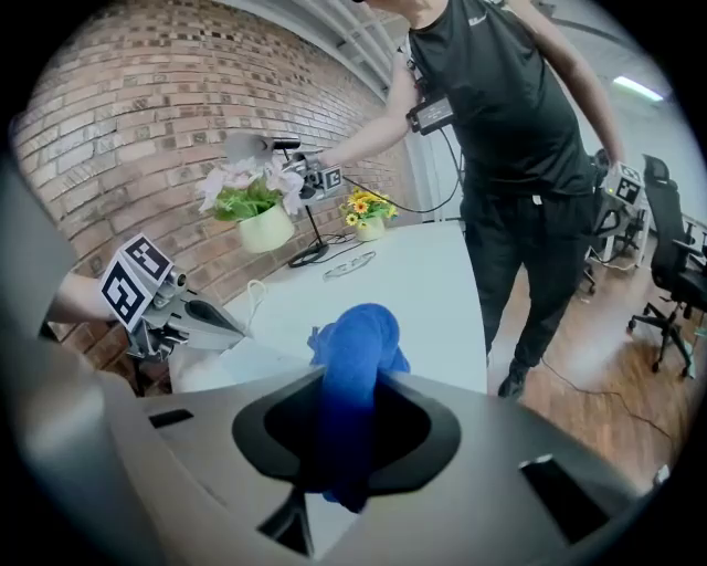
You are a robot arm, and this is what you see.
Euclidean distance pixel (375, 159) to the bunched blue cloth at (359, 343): 179 cm
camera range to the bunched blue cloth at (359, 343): 9 cm
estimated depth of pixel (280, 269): 59 cm
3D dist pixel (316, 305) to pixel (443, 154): 377 cm
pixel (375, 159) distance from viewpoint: 139 cm
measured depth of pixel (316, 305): 29 cm
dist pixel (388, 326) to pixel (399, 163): 277 cm
